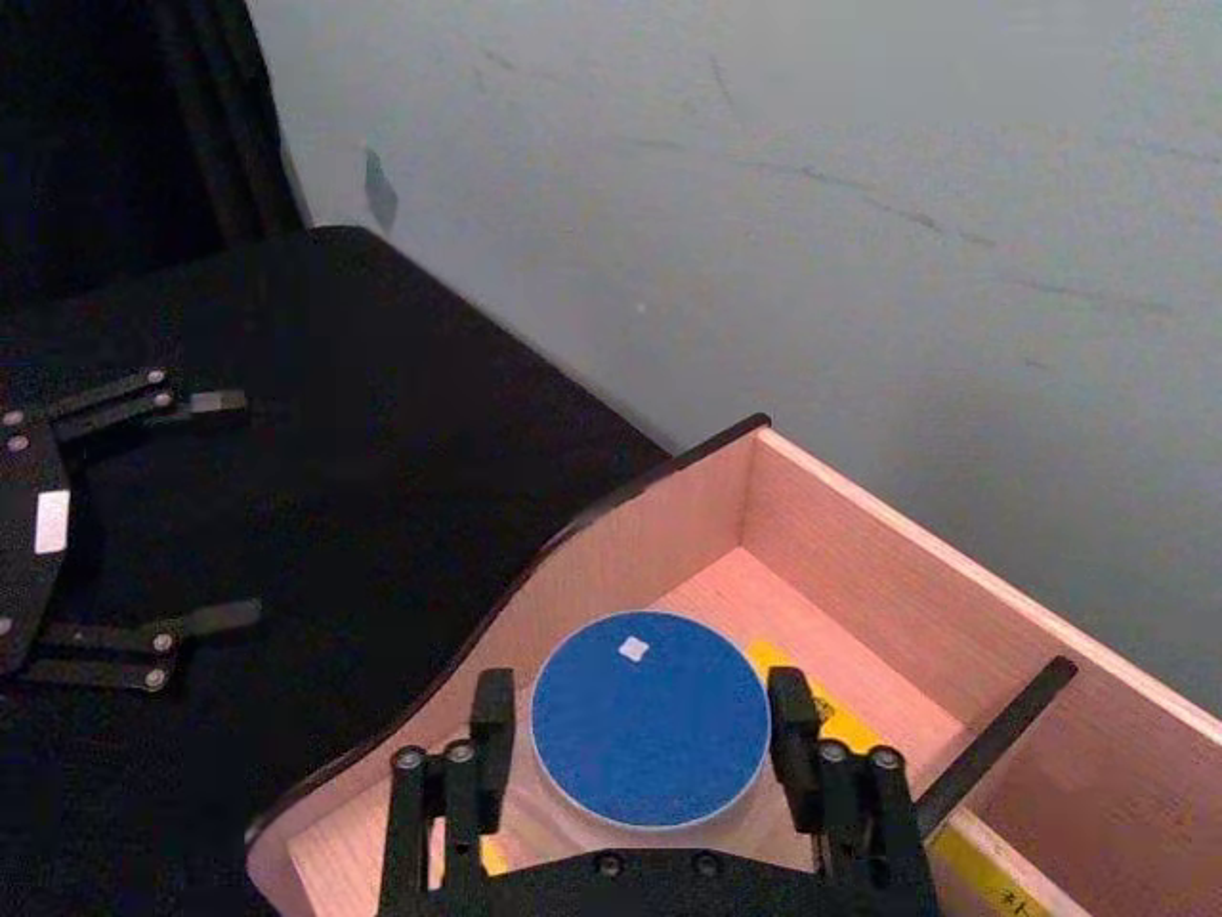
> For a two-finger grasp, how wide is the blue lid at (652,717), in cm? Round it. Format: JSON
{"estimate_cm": 4}
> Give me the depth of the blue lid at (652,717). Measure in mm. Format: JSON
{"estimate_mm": 143}
